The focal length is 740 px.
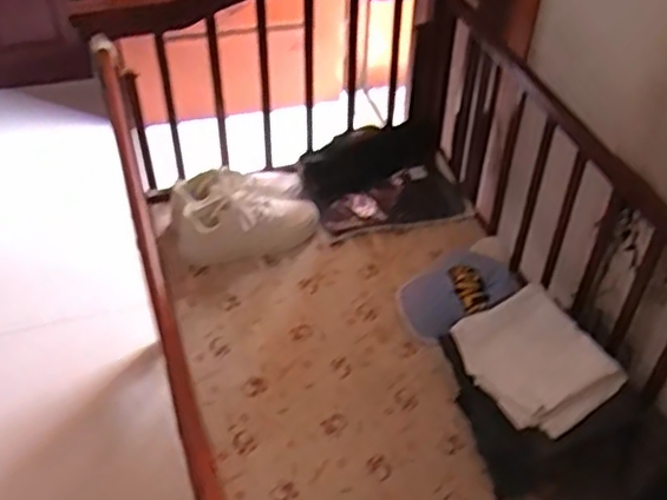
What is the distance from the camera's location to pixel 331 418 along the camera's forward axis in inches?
47.16

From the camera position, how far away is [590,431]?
1.079 metres

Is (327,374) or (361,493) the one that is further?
(327,374)

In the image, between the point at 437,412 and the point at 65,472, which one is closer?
the point at 437,412

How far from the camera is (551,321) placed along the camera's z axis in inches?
45.62

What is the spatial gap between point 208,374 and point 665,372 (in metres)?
0.722

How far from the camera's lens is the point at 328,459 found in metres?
1.144

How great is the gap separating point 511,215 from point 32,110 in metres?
1.758

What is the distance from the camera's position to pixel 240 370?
125.8cm

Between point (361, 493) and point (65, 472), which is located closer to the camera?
point (361, 493)

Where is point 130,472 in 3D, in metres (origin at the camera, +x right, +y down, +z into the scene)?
(-0.429, 0.471, 1.589)

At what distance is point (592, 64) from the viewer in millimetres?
1167

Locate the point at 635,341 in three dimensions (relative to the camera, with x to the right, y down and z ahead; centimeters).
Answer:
(47.0, 14.2, 112.5)

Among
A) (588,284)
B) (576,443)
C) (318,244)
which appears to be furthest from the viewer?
(318,244)

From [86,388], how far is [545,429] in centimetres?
115.6

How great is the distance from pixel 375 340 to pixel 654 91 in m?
0.610

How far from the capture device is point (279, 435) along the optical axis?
1176 mm

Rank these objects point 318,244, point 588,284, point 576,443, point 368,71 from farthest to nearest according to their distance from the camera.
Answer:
point 368,71 > point 318,244 > point 588,284 > point 576,443

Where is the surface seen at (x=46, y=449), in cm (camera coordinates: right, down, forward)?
(-63.8, 44.6, 168.4)

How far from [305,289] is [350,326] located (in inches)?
4.73

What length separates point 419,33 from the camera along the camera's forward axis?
5.183ft

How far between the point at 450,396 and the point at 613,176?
44.0cm

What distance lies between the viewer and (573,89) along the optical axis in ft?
3.991
